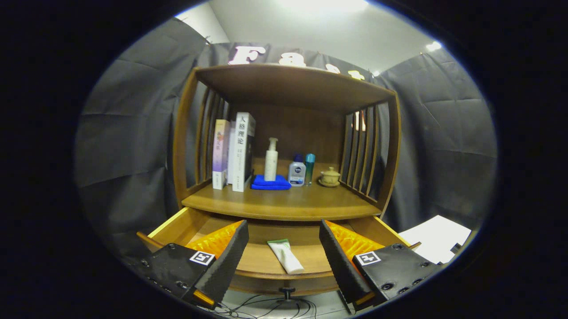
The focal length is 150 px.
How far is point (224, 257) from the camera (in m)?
0.071
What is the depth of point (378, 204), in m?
0.345
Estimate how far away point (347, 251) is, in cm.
8.0
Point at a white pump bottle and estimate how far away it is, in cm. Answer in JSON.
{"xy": [271, 162], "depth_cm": 53.3}
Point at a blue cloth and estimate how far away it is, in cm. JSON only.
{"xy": [277, 185], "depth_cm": 48.5}
